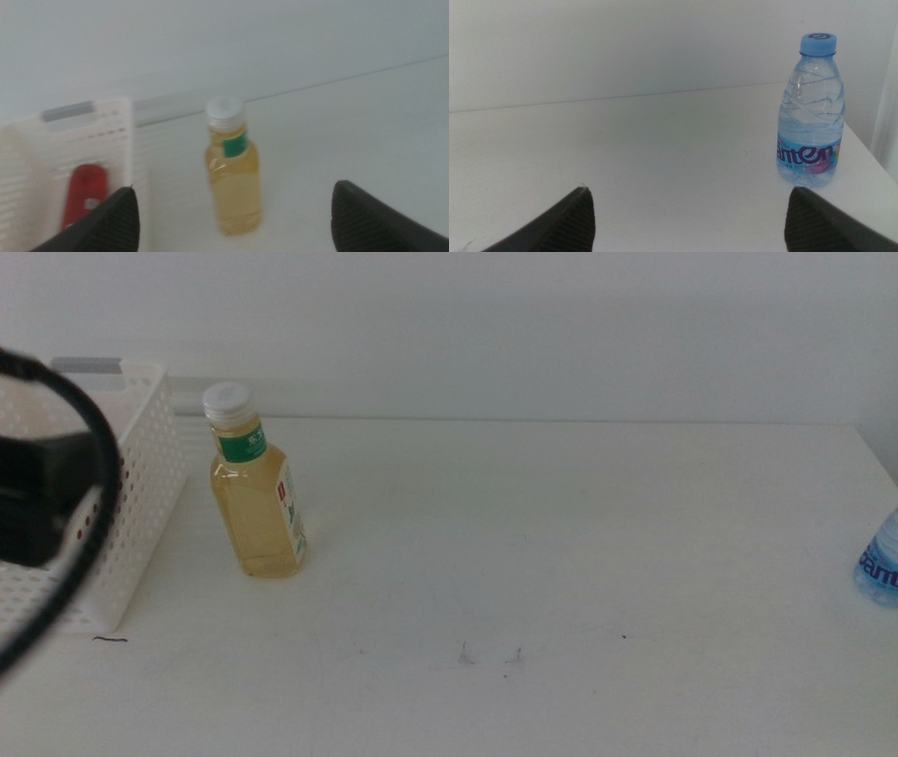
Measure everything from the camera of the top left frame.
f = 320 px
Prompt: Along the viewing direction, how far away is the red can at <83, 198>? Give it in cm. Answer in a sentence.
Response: Looking through the camera, the red can at <83, 198> is about 44.9 cm away.

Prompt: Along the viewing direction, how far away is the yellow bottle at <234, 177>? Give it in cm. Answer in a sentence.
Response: Looking through the camera, the yellow bottle at <234, 177> is about 34.1 cm away.

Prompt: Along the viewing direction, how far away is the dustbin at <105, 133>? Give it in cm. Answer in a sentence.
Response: Looking through the camera, the dustbin at <105, 133> is about 48.1 cm away.

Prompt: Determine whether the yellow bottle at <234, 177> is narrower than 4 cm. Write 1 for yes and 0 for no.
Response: 0

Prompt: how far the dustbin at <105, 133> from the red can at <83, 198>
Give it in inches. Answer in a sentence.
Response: In the real scene, the dustbin at <105, 133> and the red can at <83, 198> are separated by 3.8 in, point to point.

